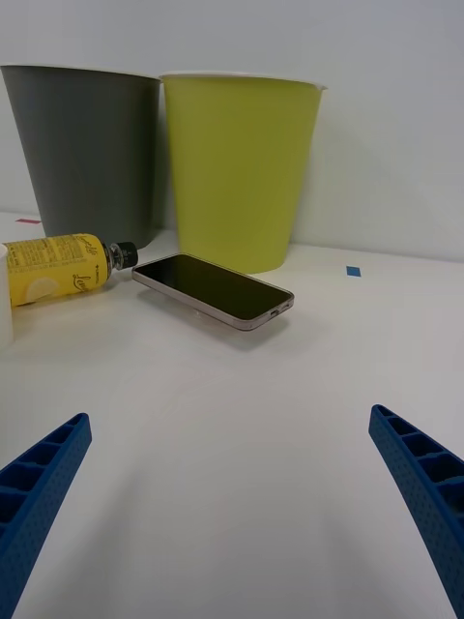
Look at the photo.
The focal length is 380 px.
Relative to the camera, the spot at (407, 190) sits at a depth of 22.8 inches.
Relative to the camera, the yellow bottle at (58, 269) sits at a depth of 15.0 inches.
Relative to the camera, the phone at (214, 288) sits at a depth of 14.6 inches.
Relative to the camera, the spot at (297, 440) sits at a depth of 10.0 inches.
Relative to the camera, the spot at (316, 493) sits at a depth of 8.6 inches.
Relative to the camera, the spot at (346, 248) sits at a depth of 25.2 inches.
